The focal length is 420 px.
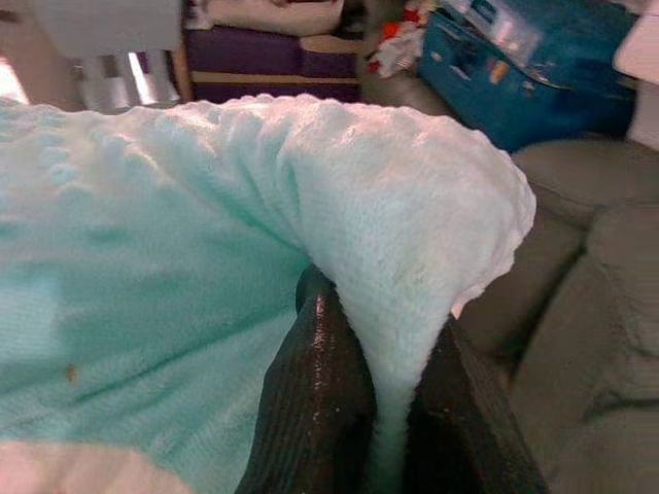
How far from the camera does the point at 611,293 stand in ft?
1.87

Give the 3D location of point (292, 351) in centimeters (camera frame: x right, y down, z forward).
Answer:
(-0.6, 1.6, 6.4)

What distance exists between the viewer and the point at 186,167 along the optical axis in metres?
0.12

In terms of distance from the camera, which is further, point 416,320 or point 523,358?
point 523,358

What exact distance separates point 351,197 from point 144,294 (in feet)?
0.20

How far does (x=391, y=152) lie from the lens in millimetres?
84

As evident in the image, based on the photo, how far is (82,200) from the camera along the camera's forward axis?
0.11 m

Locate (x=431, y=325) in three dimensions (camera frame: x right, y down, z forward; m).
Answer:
(0.015, 0.012, 0.062)

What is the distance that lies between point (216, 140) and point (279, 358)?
0.07 meters

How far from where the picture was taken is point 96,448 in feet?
0.30

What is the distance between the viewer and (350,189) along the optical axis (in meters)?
0.07

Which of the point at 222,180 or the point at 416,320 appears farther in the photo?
the point at 222,180

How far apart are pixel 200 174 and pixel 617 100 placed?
3.155 ft

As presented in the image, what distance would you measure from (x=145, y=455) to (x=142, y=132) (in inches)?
3.77

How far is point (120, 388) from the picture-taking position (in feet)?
0.32

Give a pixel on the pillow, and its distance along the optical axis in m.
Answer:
(185, 238), 0.109 m

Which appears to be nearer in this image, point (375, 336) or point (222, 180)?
point (375, 336)

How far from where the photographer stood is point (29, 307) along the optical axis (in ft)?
0.32
